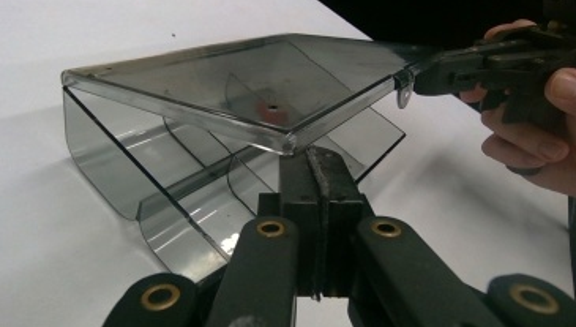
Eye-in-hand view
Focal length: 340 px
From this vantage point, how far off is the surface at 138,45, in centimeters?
Close to 27.0 cm.
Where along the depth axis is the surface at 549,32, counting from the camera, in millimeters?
It's roughly 241 mm from the lens.
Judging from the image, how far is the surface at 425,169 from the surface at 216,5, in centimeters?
I'd say 28.6 cm.
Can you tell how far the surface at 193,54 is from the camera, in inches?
About 7.9 in.
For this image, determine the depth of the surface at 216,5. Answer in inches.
Somewhere near 15.2 in.
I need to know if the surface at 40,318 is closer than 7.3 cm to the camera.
no
